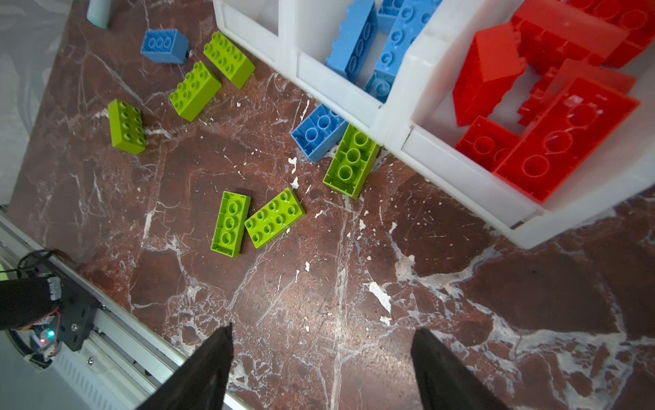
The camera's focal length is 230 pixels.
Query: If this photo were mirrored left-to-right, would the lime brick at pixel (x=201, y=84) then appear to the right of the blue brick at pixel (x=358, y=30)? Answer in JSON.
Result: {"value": "yes"}
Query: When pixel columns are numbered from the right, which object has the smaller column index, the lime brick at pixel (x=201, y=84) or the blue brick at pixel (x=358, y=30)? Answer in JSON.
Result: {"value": "the blue brick"}
